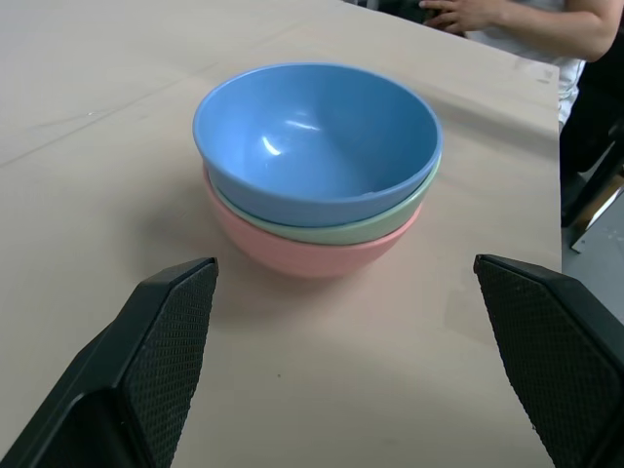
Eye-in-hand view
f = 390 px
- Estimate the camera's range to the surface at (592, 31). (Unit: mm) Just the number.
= 735
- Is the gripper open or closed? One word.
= Open
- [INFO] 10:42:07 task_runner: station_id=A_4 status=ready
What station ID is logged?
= Station ID A_4
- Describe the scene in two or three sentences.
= Three nested bowls, blue on top, then green, then pink, sit on a pale tabletop. Two dark gripper fingers with textured inner pads reach in from the lower corners. Part of a person's arm and hand is visible at the top right.
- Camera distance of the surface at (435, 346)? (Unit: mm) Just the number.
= 213
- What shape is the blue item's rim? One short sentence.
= The blue item's rim is round.
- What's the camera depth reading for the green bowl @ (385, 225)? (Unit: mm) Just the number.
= 191
